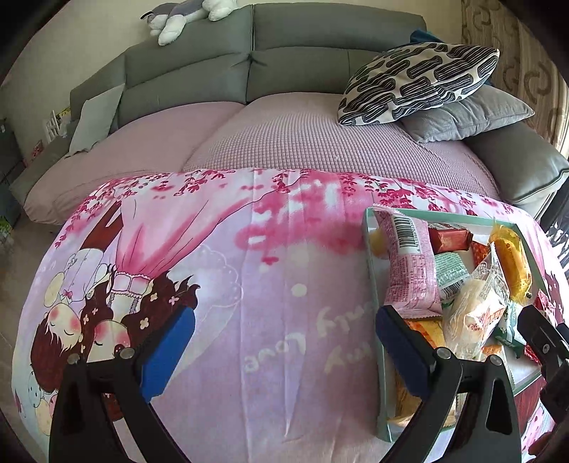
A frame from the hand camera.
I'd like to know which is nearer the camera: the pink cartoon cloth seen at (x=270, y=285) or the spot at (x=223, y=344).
The spot at (x=223, y=344).
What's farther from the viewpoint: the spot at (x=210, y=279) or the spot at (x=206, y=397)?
The spot at (x=210, y=279).
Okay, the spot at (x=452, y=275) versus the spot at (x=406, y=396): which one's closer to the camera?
The spot at (x=406, y=396).
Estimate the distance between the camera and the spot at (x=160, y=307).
Roughly 19.5cm.
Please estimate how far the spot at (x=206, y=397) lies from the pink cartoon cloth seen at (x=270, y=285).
Roughly 12.2cm.
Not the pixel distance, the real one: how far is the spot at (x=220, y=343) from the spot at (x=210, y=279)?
Roughly 6.9cm.
